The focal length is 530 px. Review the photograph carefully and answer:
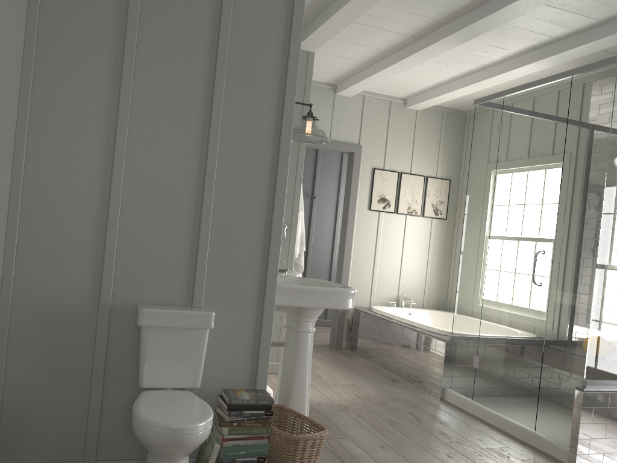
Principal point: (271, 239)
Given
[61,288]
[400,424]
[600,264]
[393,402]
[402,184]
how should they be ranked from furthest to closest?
[402,184], [393,402], [400,424], [600,264], [61,288]

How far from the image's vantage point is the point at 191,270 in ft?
7.90

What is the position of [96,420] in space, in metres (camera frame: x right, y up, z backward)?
(-0.75, -0.78, -2.29)

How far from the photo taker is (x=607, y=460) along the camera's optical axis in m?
3.06

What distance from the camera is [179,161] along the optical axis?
2.37 m

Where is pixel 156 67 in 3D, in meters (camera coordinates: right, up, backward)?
(-0.50, 0.75, -2.32)

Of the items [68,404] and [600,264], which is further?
[600,264]

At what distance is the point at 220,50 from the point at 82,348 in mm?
1441

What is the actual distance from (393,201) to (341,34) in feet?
7.13

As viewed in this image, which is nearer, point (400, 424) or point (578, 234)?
point (578, 234)

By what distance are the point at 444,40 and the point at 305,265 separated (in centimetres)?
368

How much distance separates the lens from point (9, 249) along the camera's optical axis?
7.11 feet

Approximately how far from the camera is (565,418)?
10.3 feet

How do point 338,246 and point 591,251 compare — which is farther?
point 338,246

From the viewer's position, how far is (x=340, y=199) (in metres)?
7.10

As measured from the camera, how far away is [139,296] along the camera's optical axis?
2340 millimetres

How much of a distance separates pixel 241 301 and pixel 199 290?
0.21 m

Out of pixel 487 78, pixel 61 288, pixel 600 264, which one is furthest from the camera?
pixel 487 78

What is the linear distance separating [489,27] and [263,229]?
2.32 meters

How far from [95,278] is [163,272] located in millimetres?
288

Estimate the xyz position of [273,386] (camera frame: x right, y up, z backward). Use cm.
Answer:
(1, -111, -405)

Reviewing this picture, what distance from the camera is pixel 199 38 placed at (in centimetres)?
238

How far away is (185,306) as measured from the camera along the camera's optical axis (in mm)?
2405
